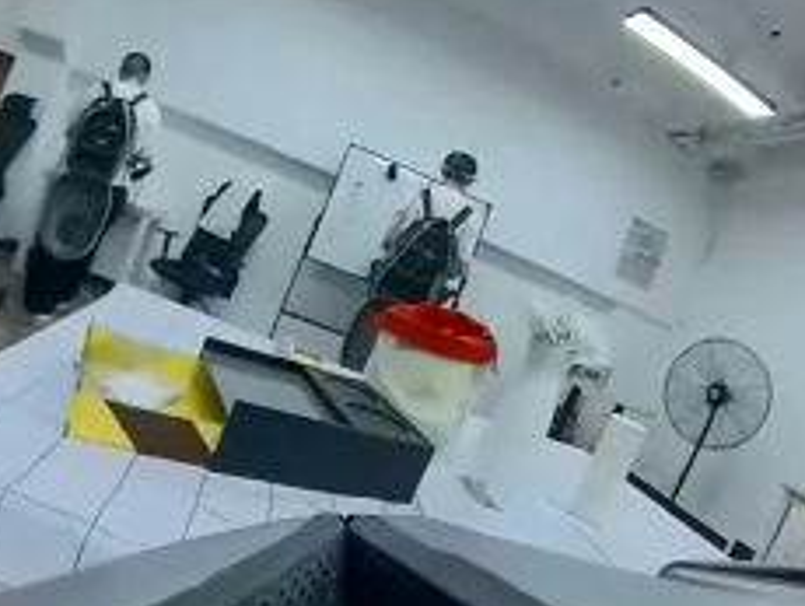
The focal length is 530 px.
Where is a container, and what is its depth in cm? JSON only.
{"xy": [432, 355], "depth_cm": 74.8}
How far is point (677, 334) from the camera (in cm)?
440.6
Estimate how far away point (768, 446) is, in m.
3.183
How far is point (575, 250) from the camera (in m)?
4.204
